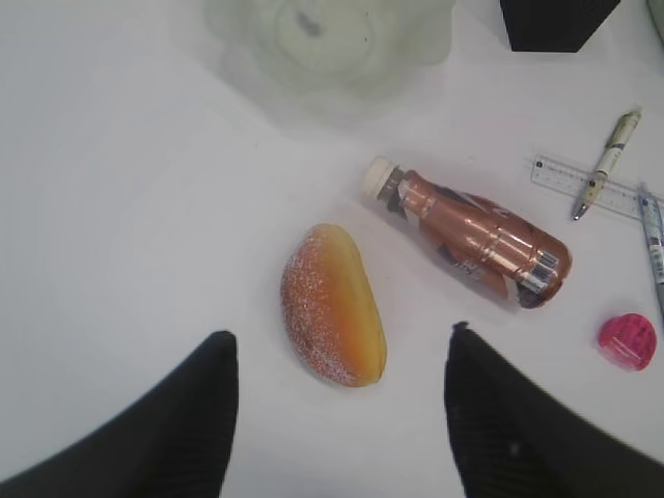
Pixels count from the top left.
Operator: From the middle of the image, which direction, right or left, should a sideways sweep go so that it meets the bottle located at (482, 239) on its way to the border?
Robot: right
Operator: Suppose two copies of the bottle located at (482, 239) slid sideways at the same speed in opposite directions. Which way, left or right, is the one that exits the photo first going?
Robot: right
